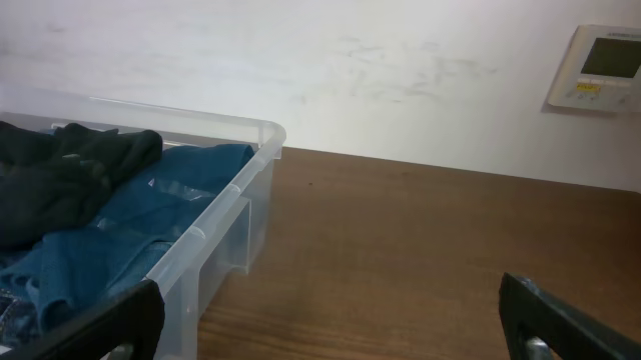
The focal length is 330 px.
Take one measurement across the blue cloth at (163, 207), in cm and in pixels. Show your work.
Actual span ≈ 20.1 cm
Edges: (31, 301), (249, 147)
Span in pixels = √((249 - 31)² + (301 - 147)²) = 267 px
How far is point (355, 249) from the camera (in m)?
0.393
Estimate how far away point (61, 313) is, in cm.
17.3
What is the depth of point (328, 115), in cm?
61.0
